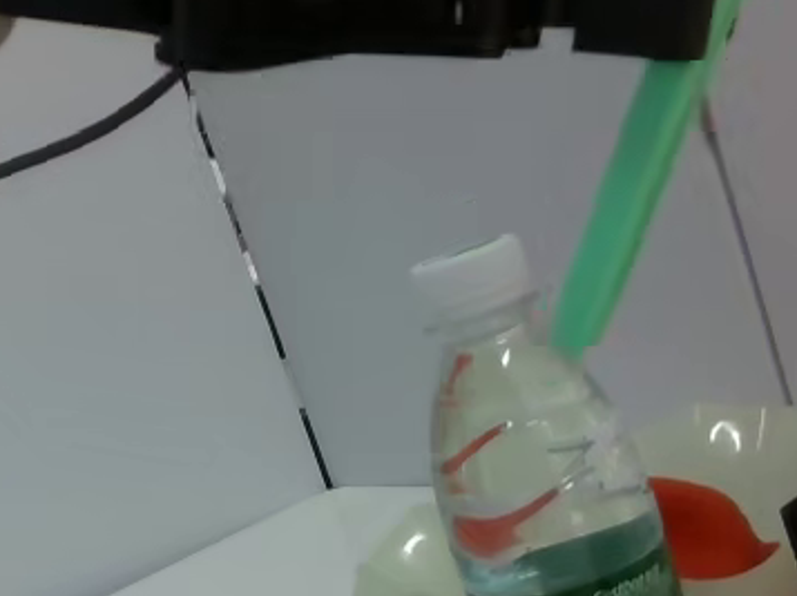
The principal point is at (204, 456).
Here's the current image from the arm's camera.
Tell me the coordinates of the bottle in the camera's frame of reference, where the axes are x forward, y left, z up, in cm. [37.3, -9.5, -1.4]
